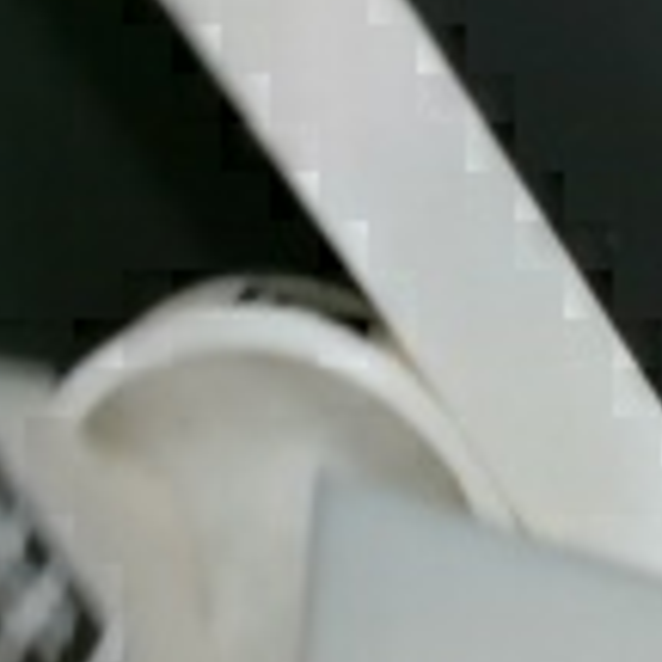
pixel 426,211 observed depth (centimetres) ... 13.1
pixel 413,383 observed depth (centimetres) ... 13.5
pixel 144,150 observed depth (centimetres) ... 16.4
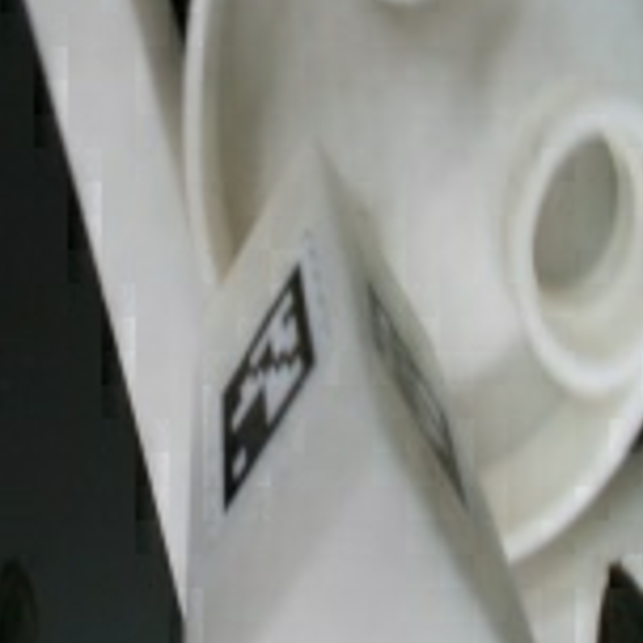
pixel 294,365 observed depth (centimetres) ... 10.3
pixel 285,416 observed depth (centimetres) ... 9.9
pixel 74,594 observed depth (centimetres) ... 18.5
